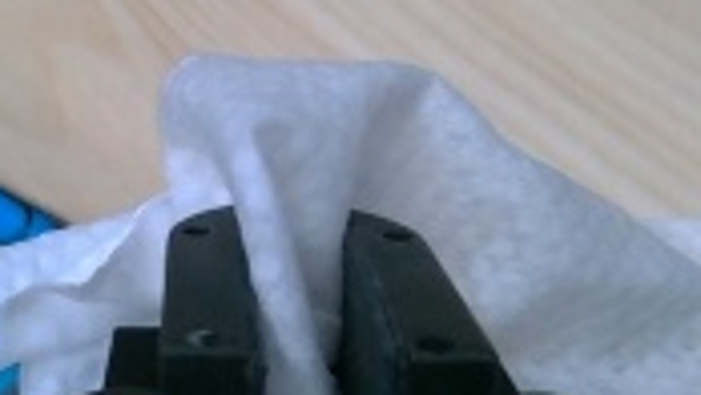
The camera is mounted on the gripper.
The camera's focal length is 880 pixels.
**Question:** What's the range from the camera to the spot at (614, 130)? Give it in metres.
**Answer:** 0.164

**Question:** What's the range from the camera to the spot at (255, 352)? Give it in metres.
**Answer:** 0.073

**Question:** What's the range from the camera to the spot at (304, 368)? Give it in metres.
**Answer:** 0.087

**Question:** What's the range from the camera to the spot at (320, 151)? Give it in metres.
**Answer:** 0.102

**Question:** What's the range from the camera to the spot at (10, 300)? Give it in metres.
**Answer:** 0.099

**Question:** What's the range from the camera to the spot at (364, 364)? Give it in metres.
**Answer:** 0.085

